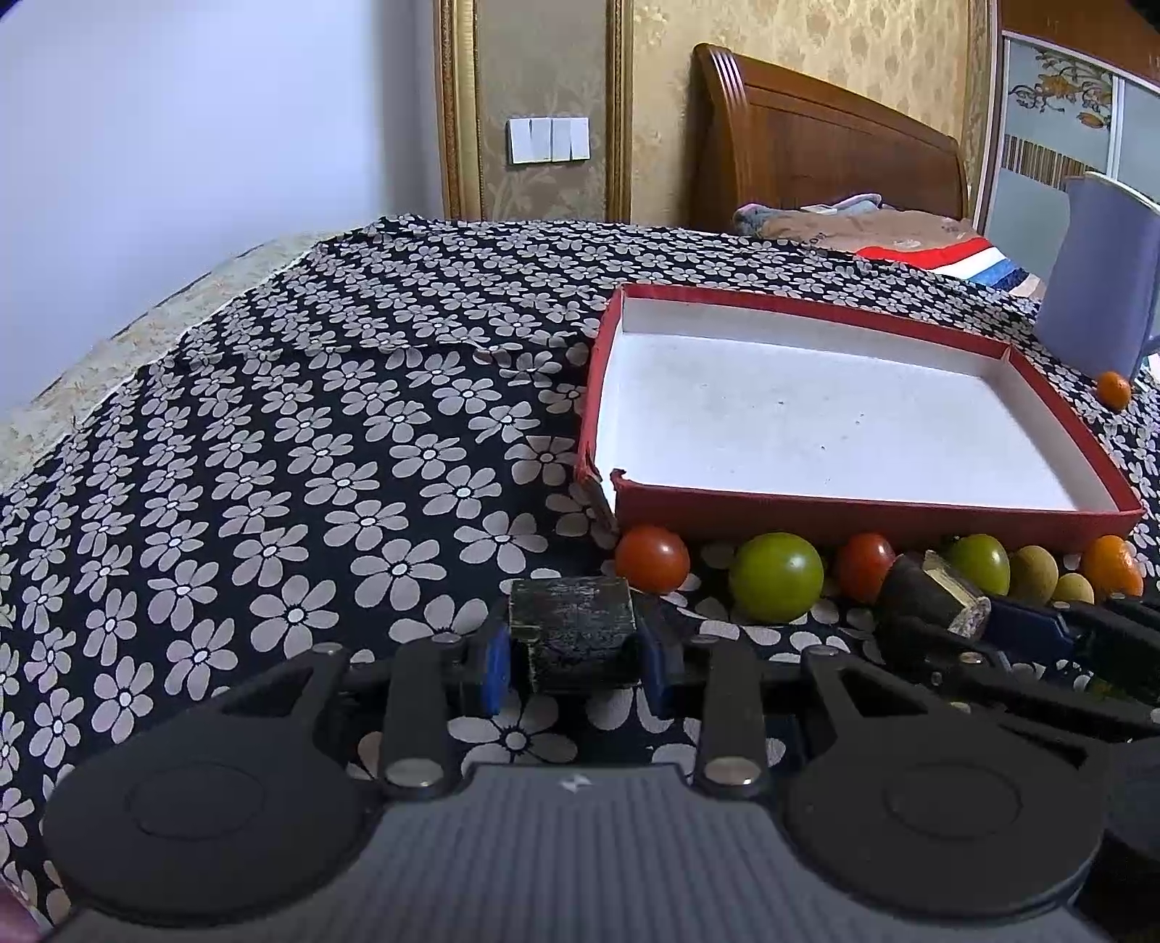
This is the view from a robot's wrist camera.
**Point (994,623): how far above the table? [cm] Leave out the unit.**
2

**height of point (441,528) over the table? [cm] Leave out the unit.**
0

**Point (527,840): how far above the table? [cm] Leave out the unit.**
9

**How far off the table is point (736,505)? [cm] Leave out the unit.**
3

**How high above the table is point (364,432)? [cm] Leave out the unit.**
0

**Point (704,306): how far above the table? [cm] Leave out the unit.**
3

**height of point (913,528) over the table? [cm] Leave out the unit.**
2

